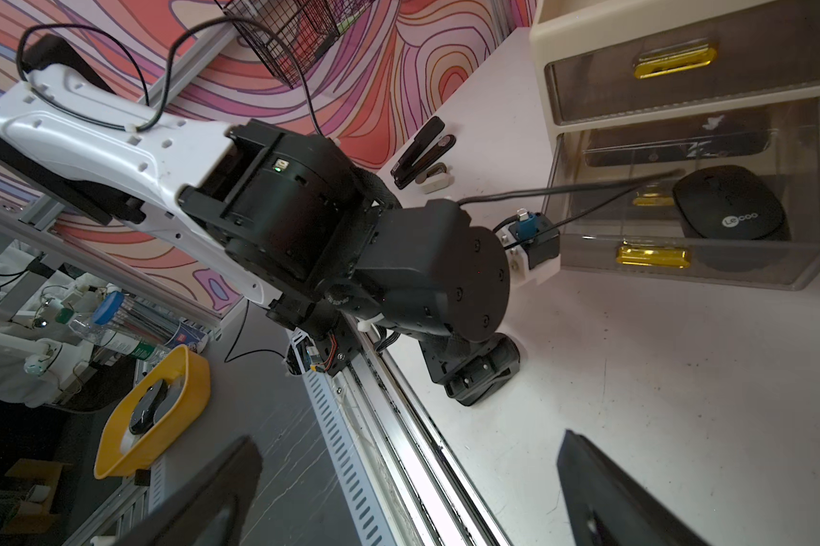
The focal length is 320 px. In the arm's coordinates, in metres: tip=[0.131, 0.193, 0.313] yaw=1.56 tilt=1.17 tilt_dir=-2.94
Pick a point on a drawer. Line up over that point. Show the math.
Drawer: pixel (780, 45)
Going straight down, the gripper lands at: (556, 512)
Gap right in the image: about 0.233 m
Gap up in the image: about 0.233 m
Image right, in the arm's axes = (cos(yaw), sin(yaw)) = (cos(1.56), sin(1.56)) = (0.011, 1.000)
Image up, in the arm's axes = (-sin(yaw), cos(yaw)) = (-1.000, 0.011)
Move = gap right * image right + gap up * image up = 0.233 * (0.011, 1.000) + 0.233 * (-1.000, 0.011) = (-0.230, 0.236) m
New position = tip + move = (0.131, 0.193) + (-0.230, 0.236) = (-0.099, 0.429) m
Length of the move = sqrt((-0.230)^2 + 0.236^2) = 0.330 m
Lined up to begin with (within 0.02 m)? 0.330 >= 0.02, so no
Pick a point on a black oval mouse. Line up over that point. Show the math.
Black oval mouse: pixel (729, 206)
Going straight down, the gripper lands at: (556, 512)
Gap right in the image: about 0.205 m
Gap up in the image: about 0.192 m
Image right, in the arm's axes = (cos(yaw), sin(yaw)) = (cos(1.56), sin(1.56)) = (0.011, 1.000)
Image up, in the arm's axes = (-sin(yaw), cos(yaw)) = (-1.000, 0.011)
Move = gap right * image right + gap up * image up = 0.205 * (0.011, 1.000) + 0.192 * (-1.000, 0.011) = (-0.190, 0.207) m
New position = tip + move = (0.131, 0.193) + (-0.190, 0.207) = (-0.059, 0.400) m
Length of the move = sqrt((-0.190)^2 + 0.207^2) = 0.281 m
Lined up to begin with (within 0.02 m)? 0.281 >= 0.02, so no
